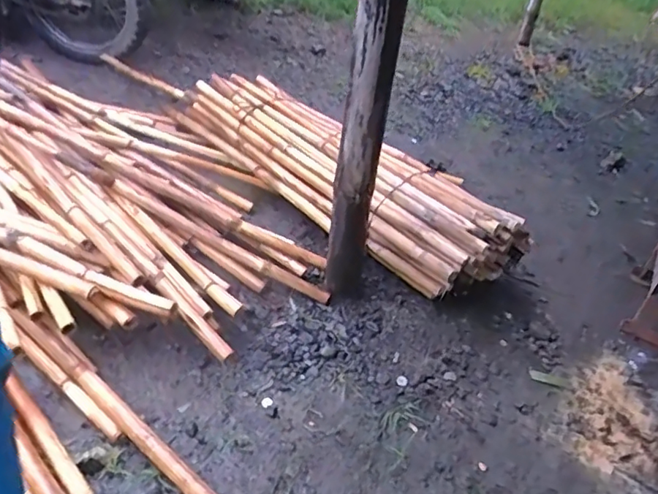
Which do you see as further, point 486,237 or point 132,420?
point 486,237

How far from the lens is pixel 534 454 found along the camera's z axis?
1092 mm

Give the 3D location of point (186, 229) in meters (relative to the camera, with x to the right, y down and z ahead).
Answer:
(-0.373, -0.047, 1.407)

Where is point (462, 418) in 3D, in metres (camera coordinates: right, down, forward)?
(0.282, 0.362, 1.138)

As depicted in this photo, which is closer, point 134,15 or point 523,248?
point 523,248

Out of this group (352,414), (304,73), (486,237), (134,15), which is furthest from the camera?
(304,73)

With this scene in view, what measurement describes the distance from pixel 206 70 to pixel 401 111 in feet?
2.964

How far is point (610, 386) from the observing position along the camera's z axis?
1269 millimetres

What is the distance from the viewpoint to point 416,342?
128.4cm

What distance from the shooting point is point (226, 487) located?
38.20 inches

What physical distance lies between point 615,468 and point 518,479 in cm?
22.5

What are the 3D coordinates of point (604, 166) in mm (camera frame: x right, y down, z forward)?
(1118, -328, 2190)

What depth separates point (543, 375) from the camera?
1259mm

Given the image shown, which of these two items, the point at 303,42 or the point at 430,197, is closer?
the point at 430,197

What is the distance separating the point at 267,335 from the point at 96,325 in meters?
0.381

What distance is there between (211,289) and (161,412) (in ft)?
0.951

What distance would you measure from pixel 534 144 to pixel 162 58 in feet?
5.616

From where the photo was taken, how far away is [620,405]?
121.0 cm

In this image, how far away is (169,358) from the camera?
3.929ft

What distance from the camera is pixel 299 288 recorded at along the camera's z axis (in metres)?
1.345

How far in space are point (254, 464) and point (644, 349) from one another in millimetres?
998

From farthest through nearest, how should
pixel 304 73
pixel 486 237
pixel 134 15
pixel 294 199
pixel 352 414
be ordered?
1. pixel 304 73
2. pixel 134 15
3. pixel 294 199
4. pixel 486 237
5. pixel 352 414

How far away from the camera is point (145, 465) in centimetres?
98.2
